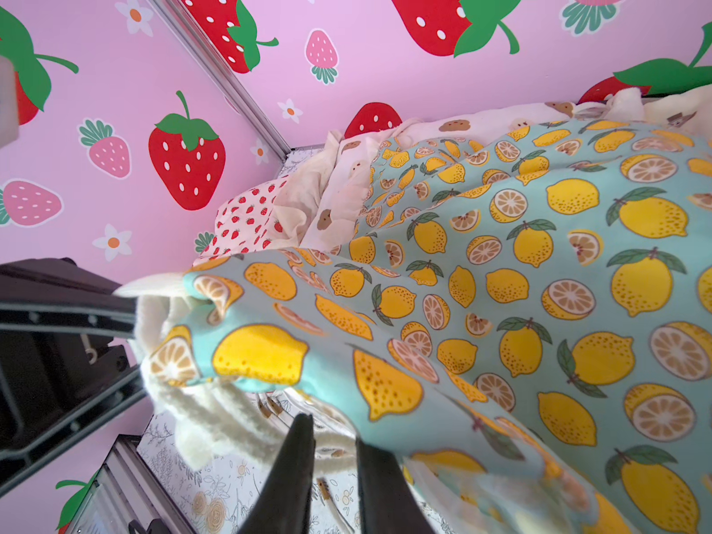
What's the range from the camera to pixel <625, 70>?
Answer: about 17.1 inches
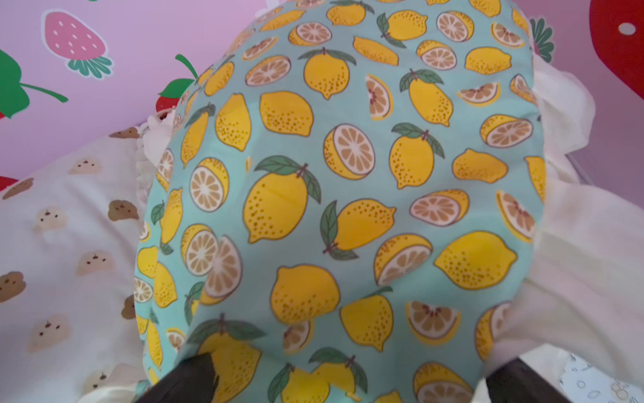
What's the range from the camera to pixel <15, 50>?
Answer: about 17.0 inches
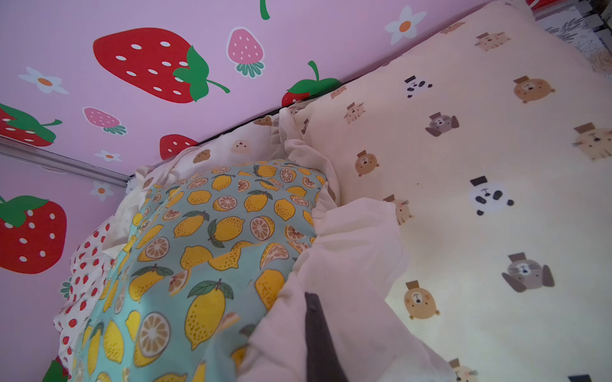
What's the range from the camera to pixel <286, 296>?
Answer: about 3.5 inches
